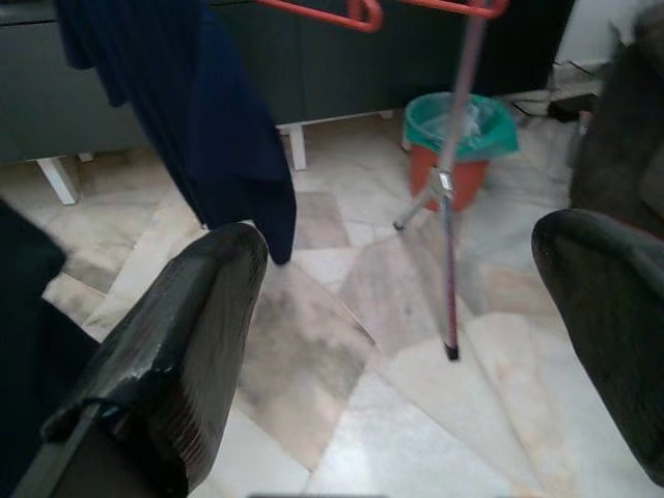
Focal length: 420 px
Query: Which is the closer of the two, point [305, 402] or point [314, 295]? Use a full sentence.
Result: Of point [305, 402] and point [314, 295], nearest the camera position is point [305, 402].
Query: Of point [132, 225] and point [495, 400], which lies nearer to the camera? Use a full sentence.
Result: Of point [132, 225] and point [495, 400], the camera is closer to point [495, 400].
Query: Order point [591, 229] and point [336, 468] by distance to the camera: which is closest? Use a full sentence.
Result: Looking at point [591, 229] and point [336, 468], what sits nearer the lens is point [591, 229].
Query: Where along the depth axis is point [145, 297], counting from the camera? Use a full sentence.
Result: The camera sees point [145, 297] at a depth of 0.069 meters.
